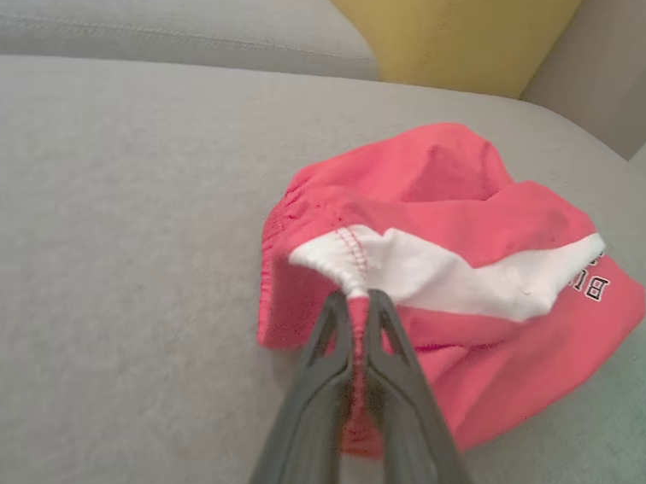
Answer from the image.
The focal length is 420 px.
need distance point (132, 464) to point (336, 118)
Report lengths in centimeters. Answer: 29.3 cm
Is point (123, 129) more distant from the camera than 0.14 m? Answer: yes
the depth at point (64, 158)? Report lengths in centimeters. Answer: 24.2 cm
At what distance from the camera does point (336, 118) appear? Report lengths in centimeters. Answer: 36.3 cm
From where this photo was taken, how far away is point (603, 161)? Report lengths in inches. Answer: 20.6 in
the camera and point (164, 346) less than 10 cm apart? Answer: no
